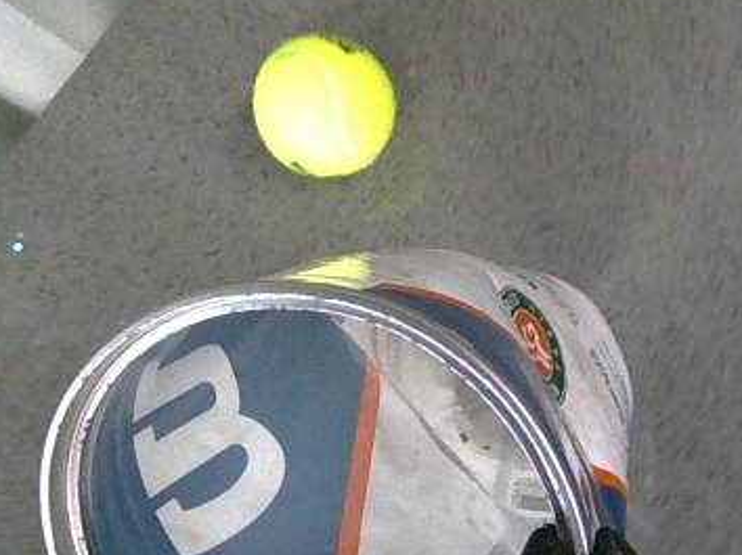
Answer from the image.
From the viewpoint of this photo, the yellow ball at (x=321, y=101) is 38.6 cm away.
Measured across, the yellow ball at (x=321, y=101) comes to 6.6 cm.
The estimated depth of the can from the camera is 14.8 cm.
